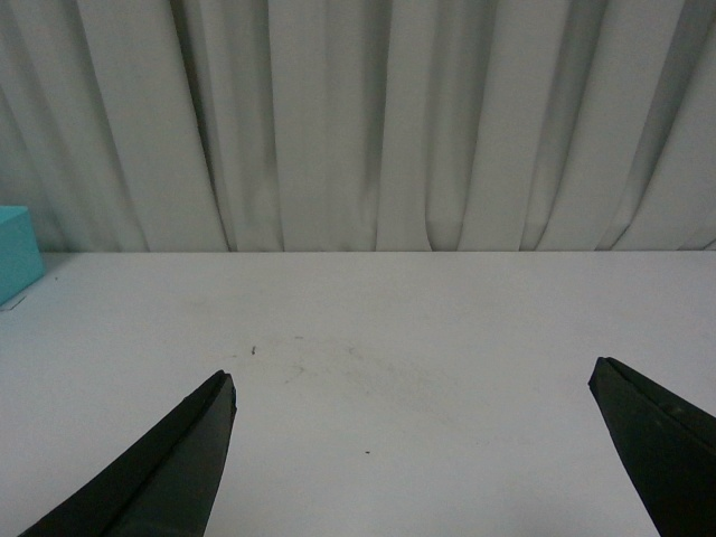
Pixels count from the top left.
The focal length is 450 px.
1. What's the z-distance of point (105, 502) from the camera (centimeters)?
6.5 cm
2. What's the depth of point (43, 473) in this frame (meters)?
0.373 m
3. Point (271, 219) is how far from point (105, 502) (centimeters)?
61.0 cm
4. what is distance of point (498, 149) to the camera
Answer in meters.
0.581 m
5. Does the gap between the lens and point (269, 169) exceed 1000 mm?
nope
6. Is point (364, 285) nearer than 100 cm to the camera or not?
yep
